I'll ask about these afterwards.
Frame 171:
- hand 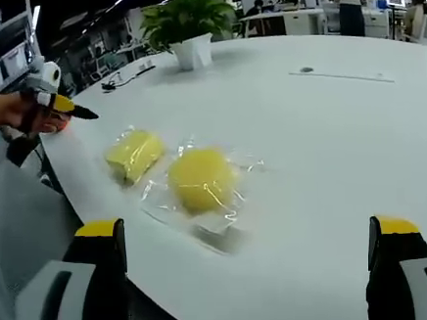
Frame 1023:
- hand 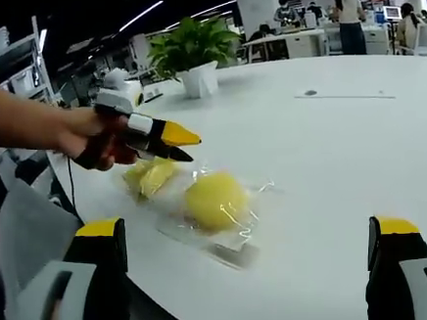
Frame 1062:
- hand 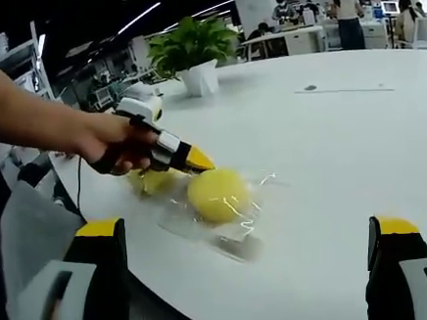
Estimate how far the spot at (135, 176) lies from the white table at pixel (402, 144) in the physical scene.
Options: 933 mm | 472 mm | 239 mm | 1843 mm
472 mm
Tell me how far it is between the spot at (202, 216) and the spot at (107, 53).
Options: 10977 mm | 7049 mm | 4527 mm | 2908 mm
7049 mm
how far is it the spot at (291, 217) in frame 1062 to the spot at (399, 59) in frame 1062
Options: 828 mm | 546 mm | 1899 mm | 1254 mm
828 mm
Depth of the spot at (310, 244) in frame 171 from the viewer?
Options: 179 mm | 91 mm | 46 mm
179 mm
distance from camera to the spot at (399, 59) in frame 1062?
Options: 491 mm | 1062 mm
491 mm
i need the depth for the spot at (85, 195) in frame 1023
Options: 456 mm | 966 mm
456 mm
